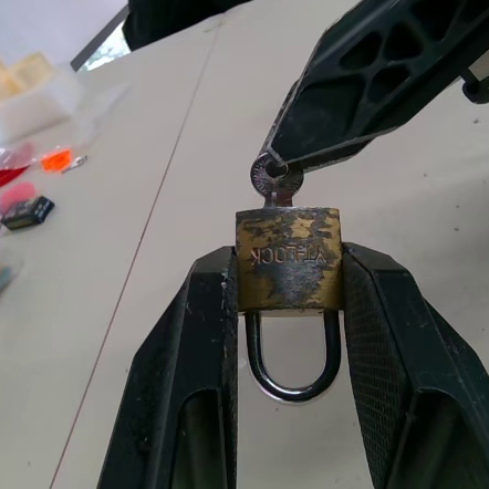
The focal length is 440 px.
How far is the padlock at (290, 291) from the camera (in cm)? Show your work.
Actual size ≈ 4.4 cm
Edges: (287, 207), (294, 402)
Size in the image = √((294 - 287)² + (402 - 207)²) = 195 px
Distance = focal length × actual size / size in the image = 440 × 4.4 / 195 = 9.9 cm
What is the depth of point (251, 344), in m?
0.098
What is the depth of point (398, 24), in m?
0.086
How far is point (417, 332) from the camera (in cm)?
6.4
